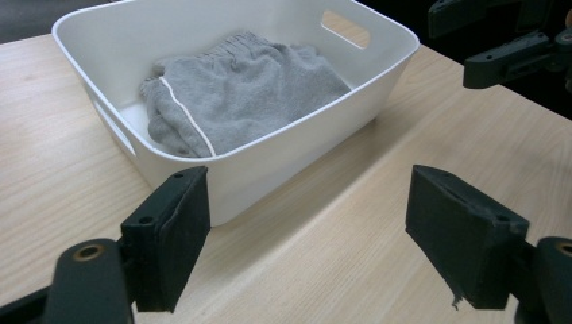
Prompt: Now find how far the bin at (270,162) is from the shorts at (236,95). (in centimetres) Reply in plain English.
Response: Around 11.2 cm, point to point.

Prompt: Now find how far the spot at pixel (440,258) is from the spot at pixel (150,212). (in centimetres) Reply in plain English.
Response: Around 7.8 cm, point to point.

Prompt: Now find how far the spot at pixel (489,115) is from the spot at pixel (308,101). (in centimetres) Reply in plain English.
Response: Around 25.7 cm, point to point.

Prompt: Now find how far the spot at pixel (323,196) is from the spot at pixel (112,46). (in centimetres) Reply in plain English.
Response: Around 23.7 cm, point to point.

